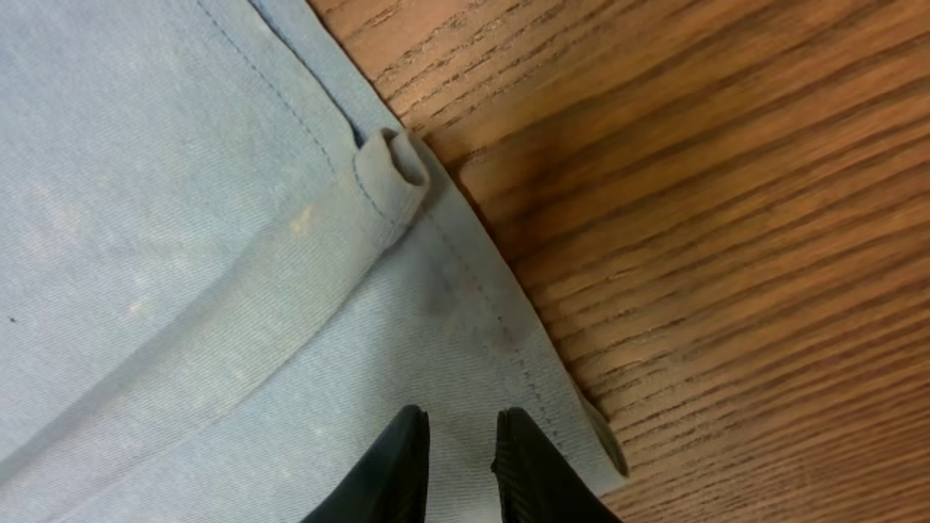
Q1. how to center the jaws on the fabric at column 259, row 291? left or right, up or down, how much
A1. Left 5.4 centimetres and up 1.1 centimetres

Q2. Robot, how far forward along the approach axis is the fabric from your fingertips?
A2. 3.8 centimetres

